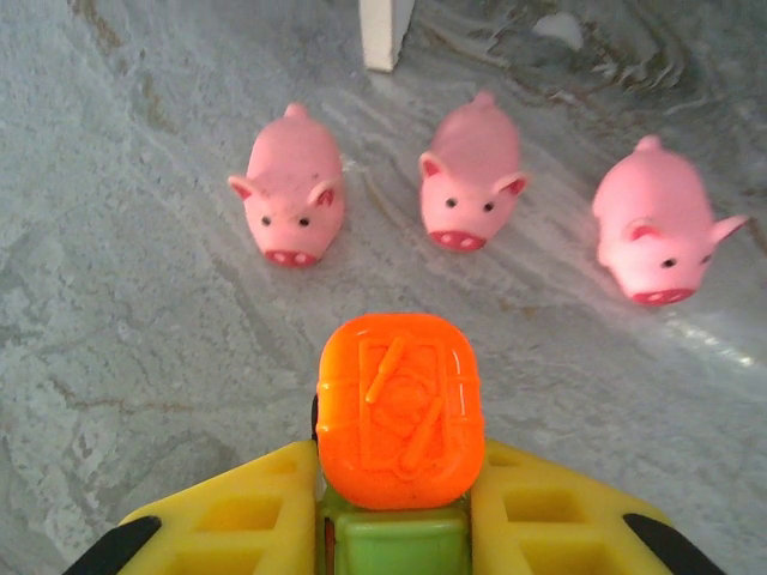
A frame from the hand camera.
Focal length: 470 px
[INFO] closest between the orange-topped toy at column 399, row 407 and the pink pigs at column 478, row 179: orange-topped toy
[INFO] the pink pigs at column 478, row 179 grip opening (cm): 3.2
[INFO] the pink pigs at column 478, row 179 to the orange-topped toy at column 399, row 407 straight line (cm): 9.0
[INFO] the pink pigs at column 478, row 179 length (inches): 1.8
